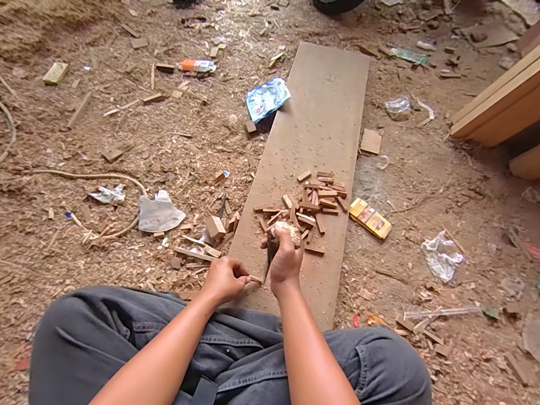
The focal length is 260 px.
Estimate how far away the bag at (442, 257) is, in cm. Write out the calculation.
Opposite edges: (424, 241), (450, 280)
Physical span ≈ 12.5 cm
Apparent span = √((450 − 424)² + (280 − 241)²) = 47 px
Distance = focal length × physical span / apparent span = 260 × 12.5 / 47 = 69.1 cm
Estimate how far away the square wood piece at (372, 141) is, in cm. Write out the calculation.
Opposite edges: (374, 130), (368, 153)
Physical span ≈ 7.8 cm
Apparent span = √((374 − 368)² + (153 − 130)²) = 24 px
Distance = focal length × physical span / apparent span = 260 × 7.8 / 24 = 84.5 cm
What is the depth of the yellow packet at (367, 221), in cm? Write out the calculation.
Opposite edges: (350, 204), (389, 232)
Physical span ≈ 13.5 cm
Apparent span = √((389 − 350)² + (232 − 204)²) = 48 px
Distance = focal length × physical span / apparent span = 260 × 13.5 / 48 = 73.1 cm
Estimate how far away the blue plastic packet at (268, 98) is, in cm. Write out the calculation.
Opposite edges: (248, 110), (286, 84)
Physical span ≈ 16.7 cm
Apparent span = √((286 − 248)² + (110 − 84)²) = 46 px
Distance = focal length × physical span / apparent span = 260 × 16.7 / 46 = 94.4 cm
